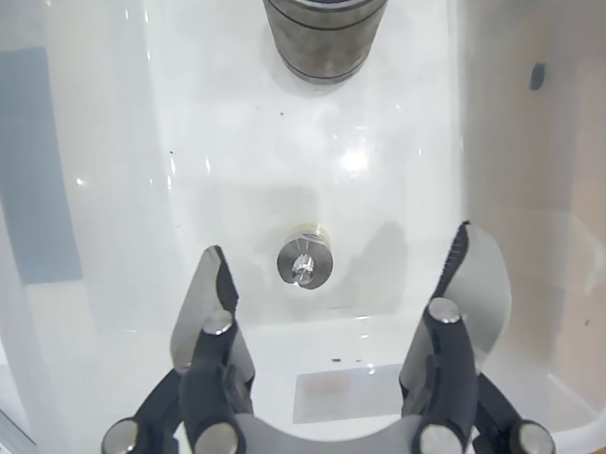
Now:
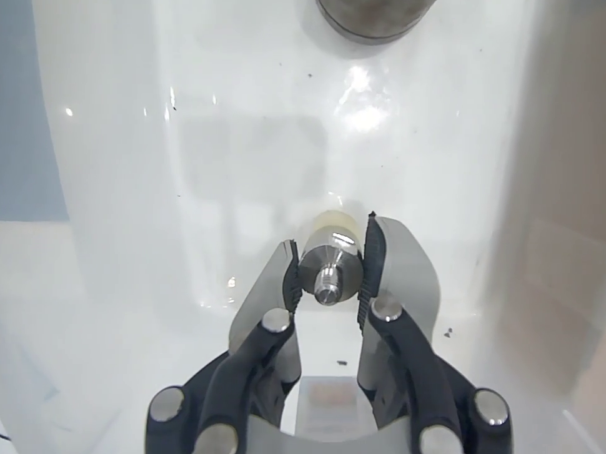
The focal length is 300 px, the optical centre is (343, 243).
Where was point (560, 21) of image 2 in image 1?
[478, 43]
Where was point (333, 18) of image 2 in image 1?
[294, 67]
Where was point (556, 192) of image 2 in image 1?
[502, 179]
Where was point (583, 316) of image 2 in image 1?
[544, 280]
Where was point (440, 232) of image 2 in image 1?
[414, 234]
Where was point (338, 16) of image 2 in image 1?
[296, 64]
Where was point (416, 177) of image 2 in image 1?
[384, 187]
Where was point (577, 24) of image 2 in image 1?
[490, 42]
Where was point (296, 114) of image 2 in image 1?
[273, 147]
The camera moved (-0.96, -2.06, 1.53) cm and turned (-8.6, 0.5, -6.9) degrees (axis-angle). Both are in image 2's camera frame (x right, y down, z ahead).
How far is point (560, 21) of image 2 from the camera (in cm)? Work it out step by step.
Same point in image 1: (478, 43)
Lens distortion: too large to triangulate
Depth by eye ≈ 11.4 cm
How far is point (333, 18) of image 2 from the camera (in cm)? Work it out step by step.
Same point in image 1: (294, 67)
Lens distortion: too large to triangulate
Depth by eye ≈ 11.4 cm
